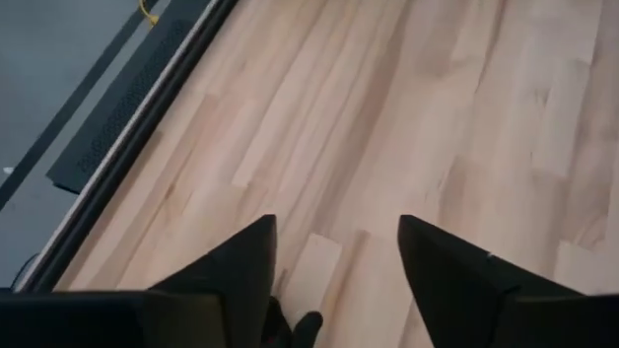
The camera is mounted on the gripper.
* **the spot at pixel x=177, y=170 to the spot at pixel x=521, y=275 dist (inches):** 16.3
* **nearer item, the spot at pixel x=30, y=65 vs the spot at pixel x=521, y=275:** spot at pixel x=521, y=275
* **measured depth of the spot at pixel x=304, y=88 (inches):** 17.8
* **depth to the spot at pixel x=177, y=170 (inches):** 16.3
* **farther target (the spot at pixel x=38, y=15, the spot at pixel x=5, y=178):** spot at pixel x=38, y=15
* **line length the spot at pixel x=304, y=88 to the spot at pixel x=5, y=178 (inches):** 62.3
